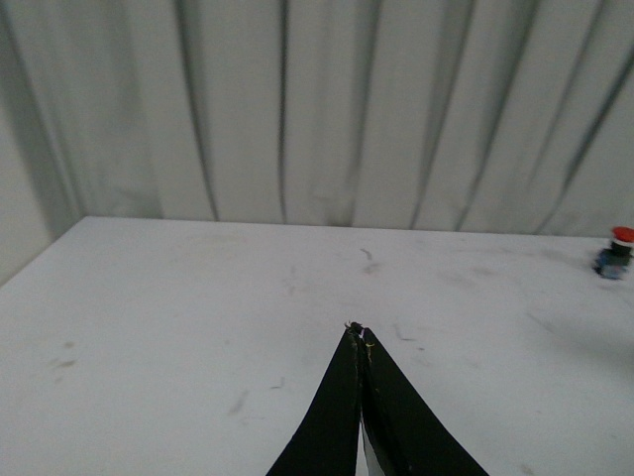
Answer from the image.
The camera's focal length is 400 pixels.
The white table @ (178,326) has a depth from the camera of 48.2cm.
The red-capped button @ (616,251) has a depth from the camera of 58.4cm.
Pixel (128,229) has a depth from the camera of 67.6cm.
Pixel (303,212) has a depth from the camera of 68.7cm.
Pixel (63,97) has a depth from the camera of 57.6cm.
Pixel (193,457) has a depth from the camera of 34.3cm.
